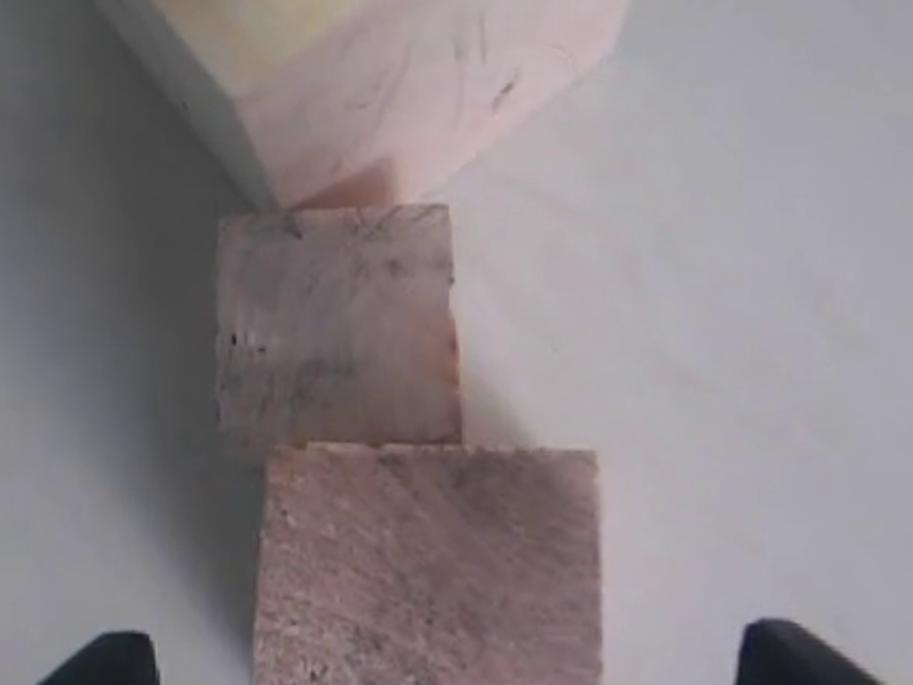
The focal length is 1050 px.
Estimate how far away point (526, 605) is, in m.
0.14
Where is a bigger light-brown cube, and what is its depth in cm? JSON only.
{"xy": [428, 624], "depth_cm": 14.5}
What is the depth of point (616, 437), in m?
0.20
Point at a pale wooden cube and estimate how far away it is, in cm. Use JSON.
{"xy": [420, 52], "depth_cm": 15.5}
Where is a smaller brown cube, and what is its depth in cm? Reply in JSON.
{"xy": [337, 326], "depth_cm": 16.4}
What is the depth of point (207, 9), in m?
0.13
